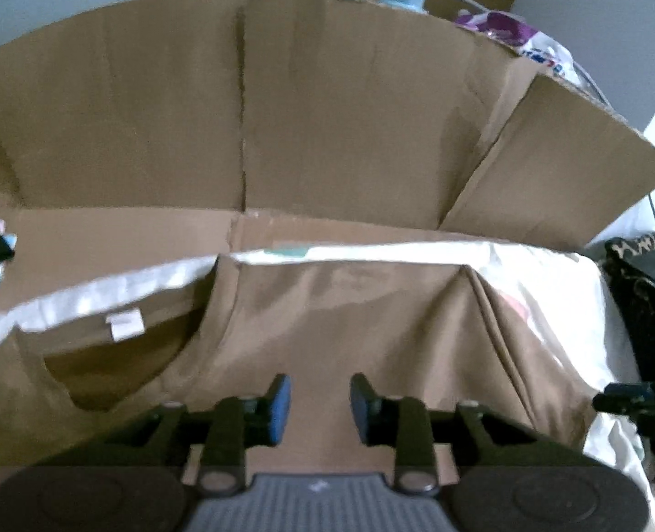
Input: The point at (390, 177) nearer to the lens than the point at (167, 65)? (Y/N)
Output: N
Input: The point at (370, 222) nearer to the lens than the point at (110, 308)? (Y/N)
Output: N
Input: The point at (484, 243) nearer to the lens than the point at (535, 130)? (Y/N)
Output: N
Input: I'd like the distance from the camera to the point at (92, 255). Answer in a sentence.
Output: The depth is 27.1 centimeters.
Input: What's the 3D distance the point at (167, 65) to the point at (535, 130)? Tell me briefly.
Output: Roughly 28.9 centimeters.
